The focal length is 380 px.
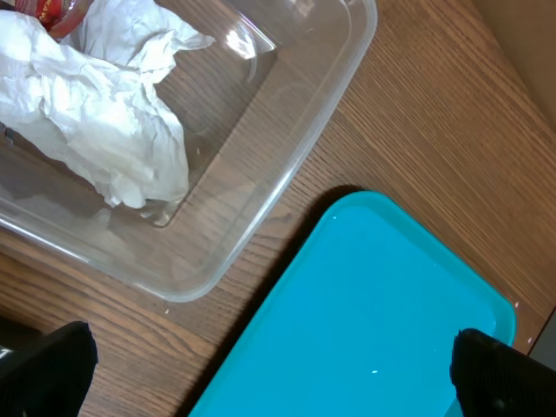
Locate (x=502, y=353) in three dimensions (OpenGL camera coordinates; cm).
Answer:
(4.6, -3.0, -7.8)

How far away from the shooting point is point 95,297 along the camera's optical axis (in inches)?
10.15

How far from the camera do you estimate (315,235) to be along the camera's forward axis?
0.31 meters

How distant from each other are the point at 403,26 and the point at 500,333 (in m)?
0.35

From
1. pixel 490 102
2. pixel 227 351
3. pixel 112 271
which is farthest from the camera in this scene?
pixel 490 102

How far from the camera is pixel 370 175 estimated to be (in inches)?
12.93

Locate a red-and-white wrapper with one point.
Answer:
(59, 12)

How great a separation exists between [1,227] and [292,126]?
7.45 inches

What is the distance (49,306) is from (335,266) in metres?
0.22

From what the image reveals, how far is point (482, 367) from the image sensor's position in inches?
3.28

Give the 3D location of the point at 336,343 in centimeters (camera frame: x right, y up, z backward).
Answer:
(5.3, -12.3, -34.3)

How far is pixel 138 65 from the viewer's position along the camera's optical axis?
217 millimetres

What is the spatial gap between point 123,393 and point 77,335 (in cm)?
23.0

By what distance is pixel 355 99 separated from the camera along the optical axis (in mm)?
309

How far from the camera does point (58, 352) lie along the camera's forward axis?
79 mm

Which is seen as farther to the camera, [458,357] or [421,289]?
[421,289]

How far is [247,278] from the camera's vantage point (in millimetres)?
300

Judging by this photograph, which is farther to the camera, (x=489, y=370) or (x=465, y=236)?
(x=465, y=236)
